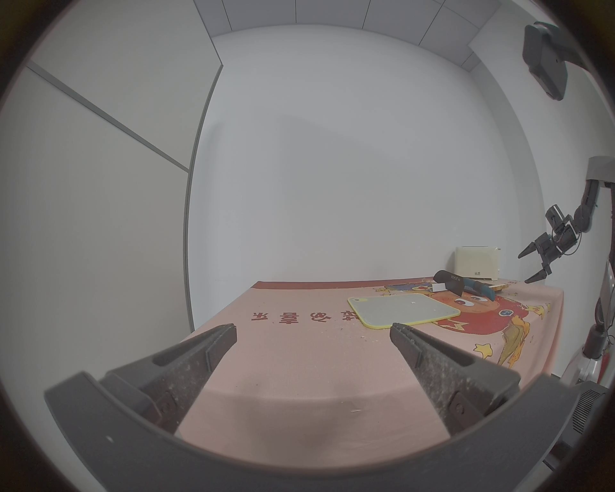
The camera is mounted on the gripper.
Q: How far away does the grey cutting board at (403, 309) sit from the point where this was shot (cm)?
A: 36.7
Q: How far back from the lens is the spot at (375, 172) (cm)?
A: 75.2
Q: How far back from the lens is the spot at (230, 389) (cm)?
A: 14.2
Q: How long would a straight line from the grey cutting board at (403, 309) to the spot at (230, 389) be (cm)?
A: 39.9
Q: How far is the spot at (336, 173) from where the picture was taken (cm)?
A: 74.9
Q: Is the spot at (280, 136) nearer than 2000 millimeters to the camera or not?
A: yep
